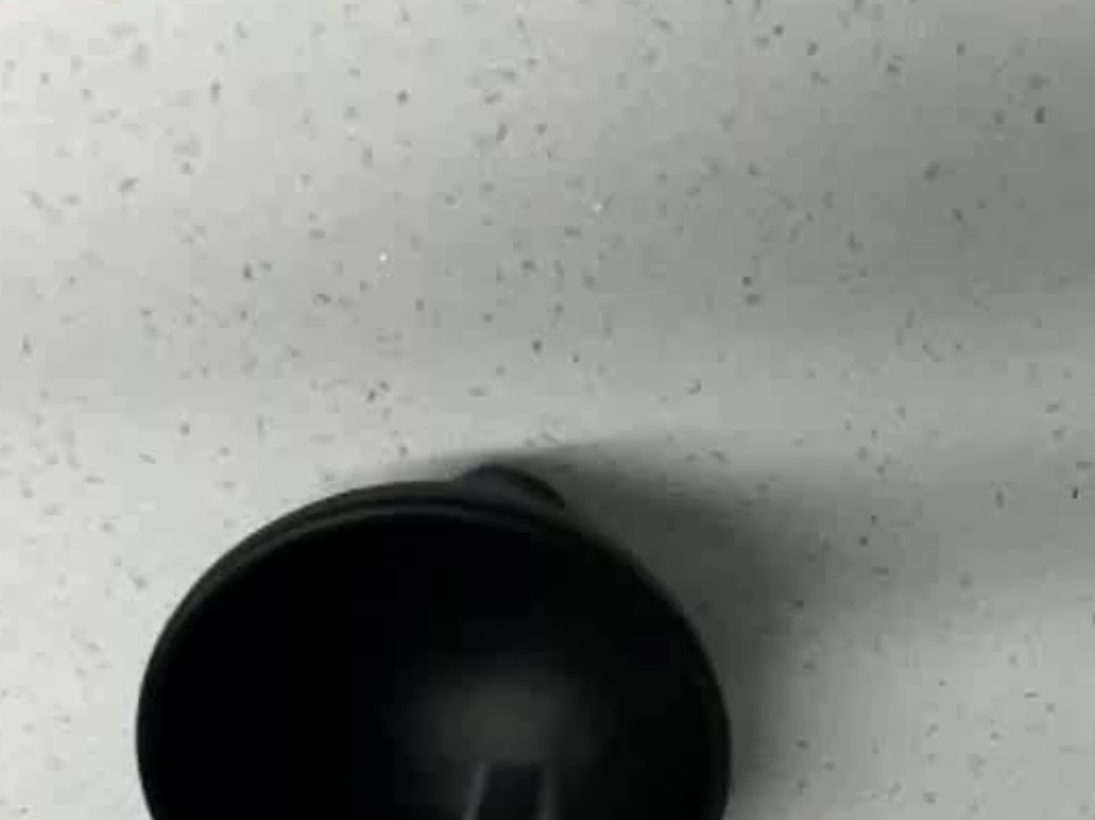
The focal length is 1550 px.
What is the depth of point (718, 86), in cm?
32.1
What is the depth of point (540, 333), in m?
0.343
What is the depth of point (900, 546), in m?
0.372
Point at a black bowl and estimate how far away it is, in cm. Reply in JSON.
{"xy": [425, 633], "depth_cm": 36.8}
